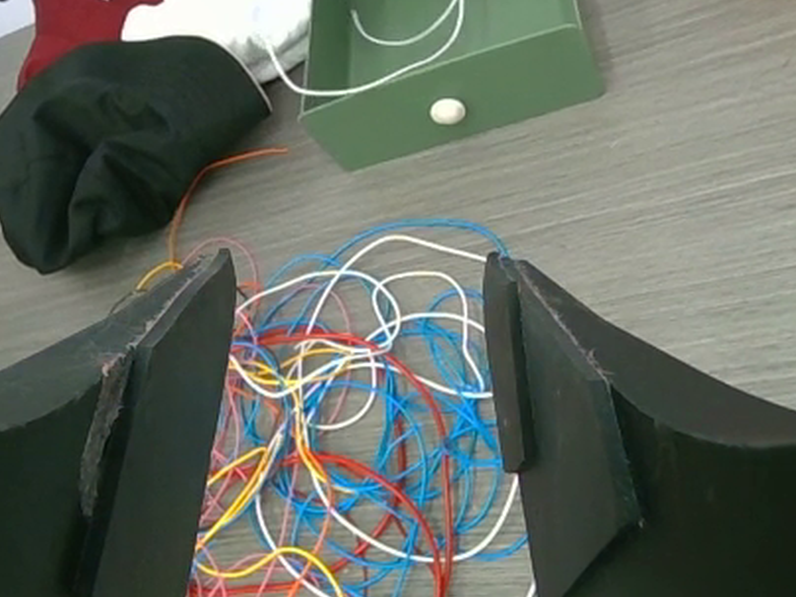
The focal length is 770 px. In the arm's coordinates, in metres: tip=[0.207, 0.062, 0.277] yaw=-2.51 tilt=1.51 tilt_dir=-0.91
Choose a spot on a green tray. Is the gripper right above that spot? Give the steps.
Green tray: at (521, 64)
Where the gripper would land: (647, 540)
Offset right in the image ≈ -0.012 m
Offset up in the image ≈ 0.251 m
Image right, in the arm's axes = (cos(yaw), sin(yaw)) = (cos(-2.51), sin(-2.51)) = (-0.807, -0.590)
Image up, in the arm's axes = (-sin(yaw), cos(yaw)) = (0.590, -0.807)
Move = offset right × image right + offset up × image up = -0.012 × (-0.807, -0.590) + 0.251 × (0.590, -0.807) = (0.158, -0.195) m
Goal = tip + move = (0.207, 0.062) + (0.158, -0.195) = (0.365, -0.133) m
Length of the move = √(0.158² + (-0.195)²) = 0.251 m
Lined up (within 0.02 m)? 0.251 ≥ 0.02, so no
